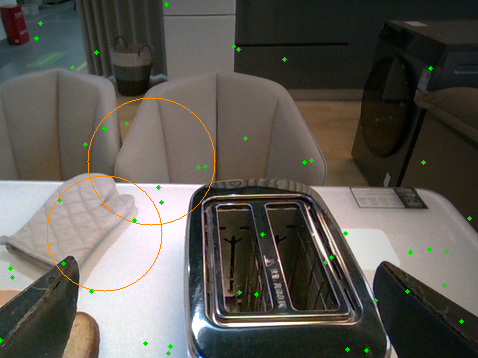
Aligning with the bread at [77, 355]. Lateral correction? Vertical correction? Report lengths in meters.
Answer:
Left: 0.13 metres, then down: 0.27 metres
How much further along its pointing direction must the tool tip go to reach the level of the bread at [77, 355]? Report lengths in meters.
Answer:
0.16 metres
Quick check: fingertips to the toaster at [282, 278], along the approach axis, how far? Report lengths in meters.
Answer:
0.15 metres
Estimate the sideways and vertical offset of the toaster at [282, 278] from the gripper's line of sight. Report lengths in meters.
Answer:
Right: 0.06 metres, then down: 0.15 metres
